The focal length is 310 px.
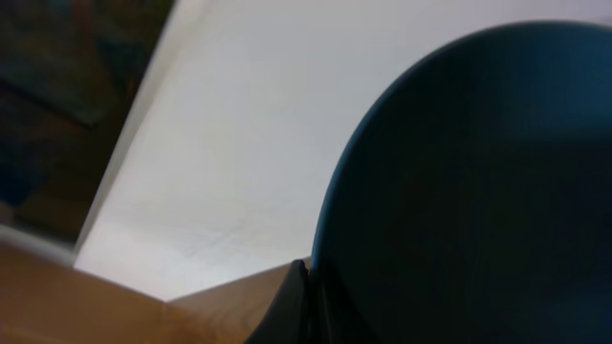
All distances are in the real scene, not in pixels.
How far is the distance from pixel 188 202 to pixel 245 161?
183 mm

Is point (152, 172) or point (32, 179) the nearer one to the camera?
point (152, 172)

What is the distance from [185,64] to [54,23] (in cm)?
167.9

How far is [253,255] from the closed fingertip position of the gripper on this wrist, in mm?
581

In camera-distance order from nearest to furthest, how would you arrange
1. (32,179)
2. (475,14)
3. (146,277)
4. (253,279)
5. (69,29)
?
(475,14), (253,279), (146,277), (32,179), (69,29)

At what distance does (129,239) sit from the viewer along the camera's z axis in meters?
0.744

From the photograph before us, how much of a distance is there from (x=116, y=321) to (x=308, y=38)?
1.281 metres

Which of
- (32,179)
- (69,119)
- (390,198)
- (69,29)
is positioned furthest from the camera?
(69,29)

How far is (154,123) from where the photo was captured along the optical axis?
1.244 feet

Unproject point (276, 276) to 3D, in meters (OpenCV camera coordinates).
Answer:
(-0.055, 0.220, 0.643)

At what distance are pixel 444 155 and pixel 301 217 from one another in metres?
0.362

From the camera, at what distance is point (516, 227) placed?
13.8 cm

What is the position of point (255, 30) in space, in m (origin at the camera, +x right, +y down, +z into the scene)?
(-0.039, -0.117, 0.257)

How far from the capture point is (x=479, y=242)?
13.4 cm

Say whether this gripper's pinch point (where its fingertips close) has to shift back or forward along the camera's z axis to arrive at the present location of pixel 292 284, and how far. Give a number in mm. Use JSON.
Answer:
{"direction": "back", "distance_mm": 21}

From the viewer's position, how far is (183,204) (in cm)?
53.5

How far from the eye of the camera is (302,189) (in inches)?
16.58

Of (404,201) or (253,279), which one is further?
(253,279)

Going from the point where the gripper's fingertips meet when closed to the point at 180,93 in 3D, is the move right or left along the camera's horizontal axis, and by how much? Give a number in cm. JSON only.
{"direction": "left", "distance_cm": 13.1}

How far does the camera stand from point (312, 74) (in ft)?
0.915

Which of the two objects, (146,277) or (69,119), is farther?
(69,119)

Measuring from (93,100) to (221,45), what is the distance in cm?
146.0

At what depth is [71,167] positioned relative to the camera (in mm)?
1245

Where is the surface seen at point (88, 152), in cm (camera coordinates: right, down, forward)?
(-91.2, -7.8, 130.6)

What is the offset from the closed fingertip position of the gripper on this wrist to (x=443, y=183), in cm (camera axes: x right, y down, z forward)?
(6.0, -2.9, 3.7)

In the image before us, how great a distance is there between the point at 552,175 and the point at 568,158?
0.036ft

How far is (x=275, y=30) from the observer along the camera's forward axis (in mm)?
254
